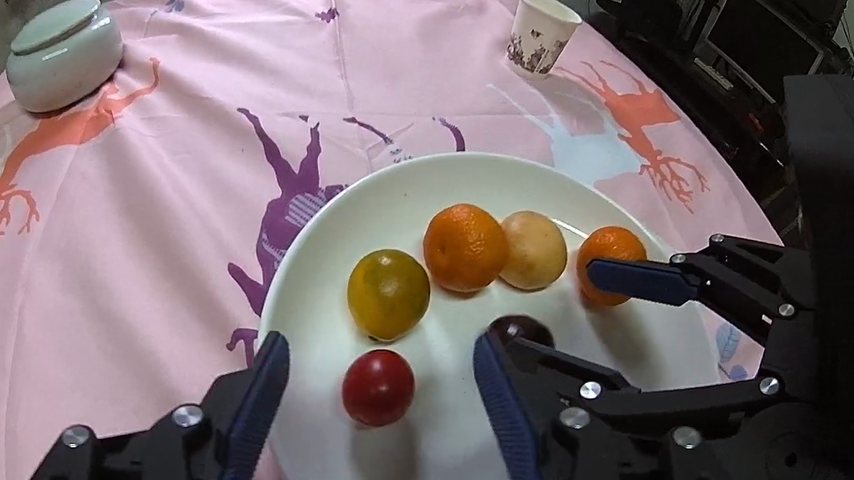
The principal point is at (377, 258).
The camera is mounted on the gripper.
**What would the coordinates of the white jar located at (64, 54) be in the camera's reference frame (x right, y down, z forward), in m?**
[-0.293, -0.169, 0.260]

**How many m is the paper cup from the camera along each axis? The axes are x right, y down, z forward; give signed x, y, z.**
[0.165, -0.209, 0.336]

